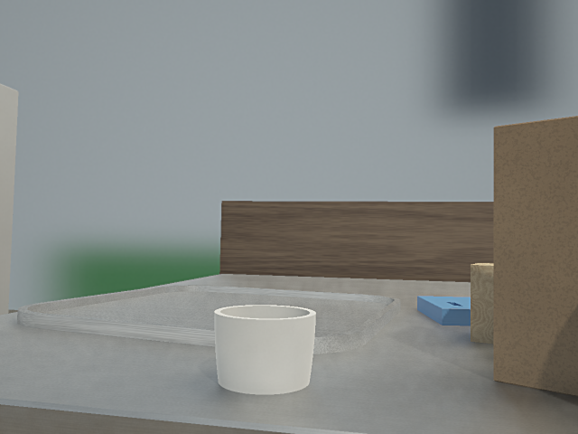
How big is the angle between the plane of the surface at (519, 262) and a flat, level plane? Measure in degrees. 90°
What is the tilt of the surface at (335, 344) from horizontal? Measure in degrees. 90°
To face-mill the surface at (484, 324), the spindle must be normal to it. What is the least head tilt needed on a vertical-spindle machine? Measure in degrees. 90°
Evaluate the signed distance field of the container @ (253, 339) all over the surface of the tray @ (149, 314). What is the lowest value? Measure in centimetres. 4.0 centimetres
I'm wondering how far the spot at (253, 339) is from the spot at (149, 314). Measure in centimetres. 25.7 centimetres
